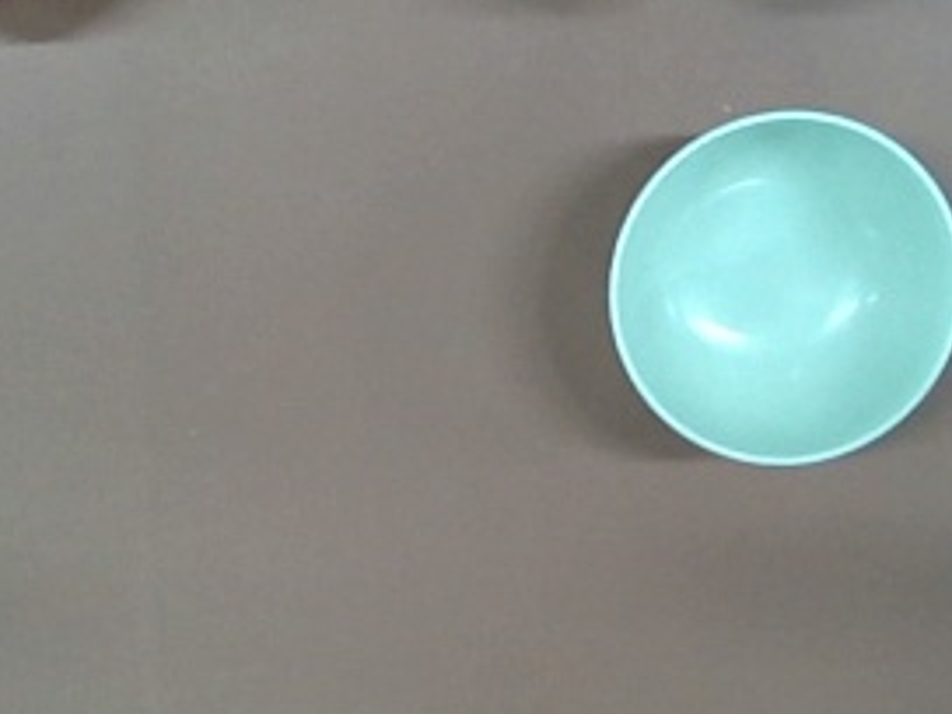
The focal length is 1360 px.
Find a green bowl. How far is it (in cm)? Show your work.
Pixel: (789, 260)
Edges: (787, 113), (787, 463)
Apparent size = 463 - 113 = 350 px
Real size ≈ 13.4 cm
Distance from the camera = focal length · real size / apparent size = 1360 · 13.4 / 350 = 52.1 cm
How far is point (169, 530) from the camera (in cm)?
57.7
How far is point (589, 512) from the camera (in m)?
0.581
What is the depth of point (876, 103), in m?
0.554
